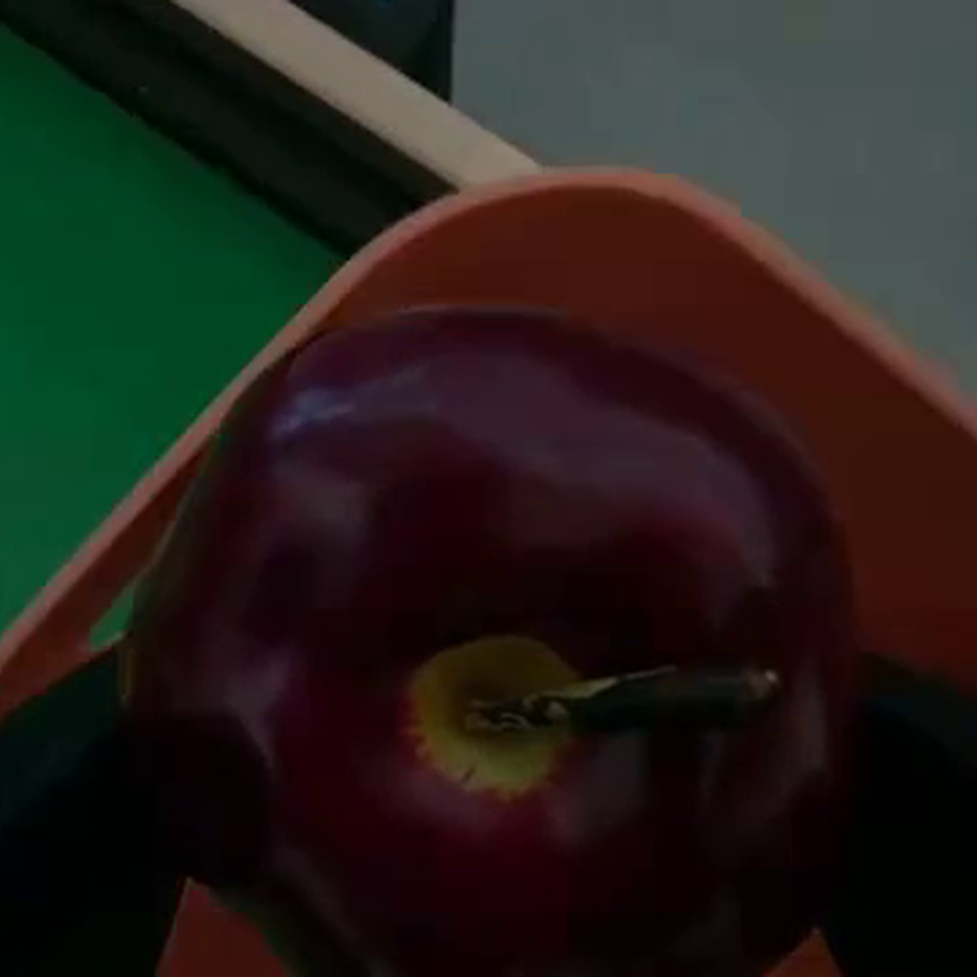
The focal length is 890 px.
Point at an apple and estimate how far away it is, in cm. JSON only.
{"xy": [506, 516], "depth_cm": 6.7}
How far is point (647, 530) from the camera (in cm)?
6.7
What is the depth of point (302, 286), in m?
0.19
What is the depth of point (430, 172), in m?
0.17
